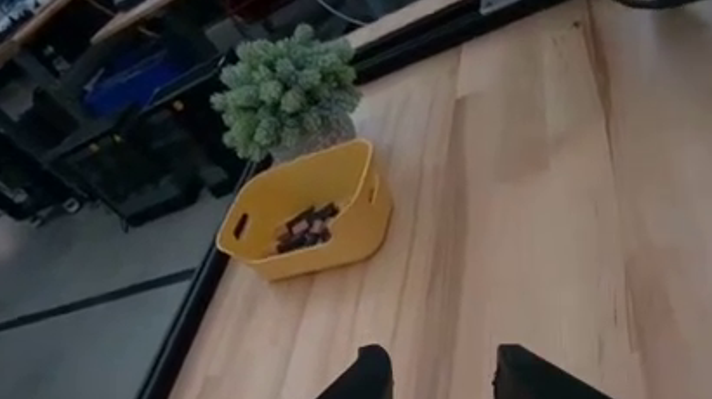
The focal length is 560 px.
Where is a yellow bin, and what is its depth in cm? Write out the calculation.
Pixel: (330, 176)
Endpoints: (217, 246), (387, 189)
Apparent span = sqrt((387 - 217)^2 + (246 - 189)^2) = 179 px
True span: about 16.2 cm
Distance from the camera = focal length * true span / apparent span = 560 * 16.2 / 179 = 50.7 cm
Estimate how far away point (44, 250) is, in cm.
353.9
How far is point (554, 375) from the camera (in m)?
0.09
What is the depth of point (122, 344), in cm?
231.9
